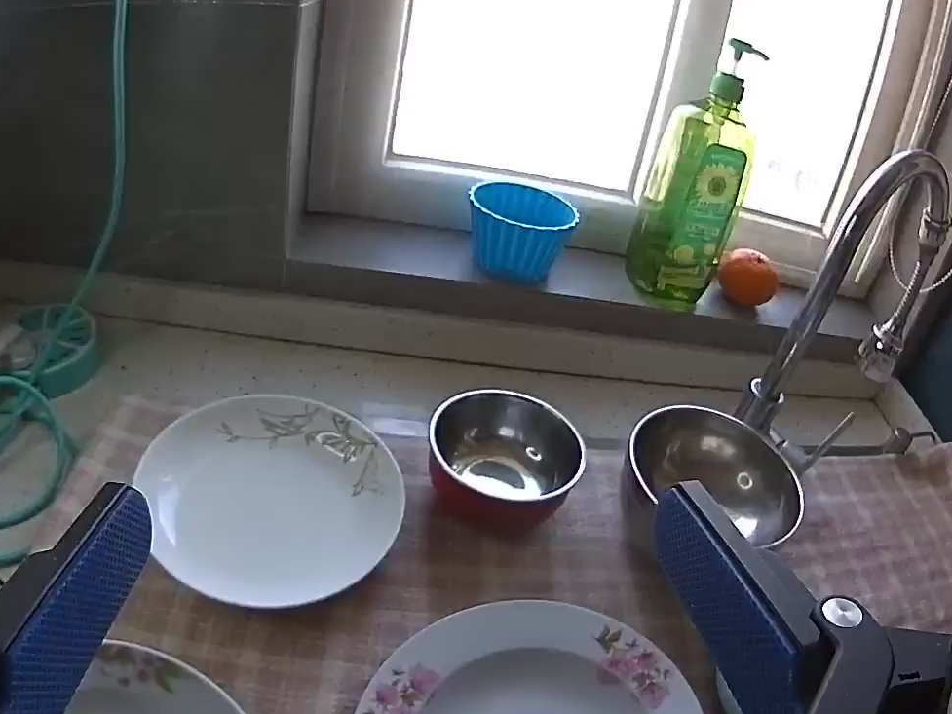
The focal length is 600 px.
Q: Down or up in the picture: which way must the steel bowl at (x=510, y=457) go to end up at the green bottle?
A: up
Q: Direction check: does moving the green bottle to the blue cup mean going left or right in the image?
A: left
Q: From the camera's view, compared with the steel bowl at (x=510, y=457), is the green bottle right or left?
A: right
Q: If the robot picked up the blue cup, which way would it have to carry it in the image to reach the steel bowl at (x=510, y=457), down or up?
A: down
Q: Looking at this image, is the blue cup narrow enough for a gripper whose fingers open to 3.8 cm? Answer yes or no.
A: No.
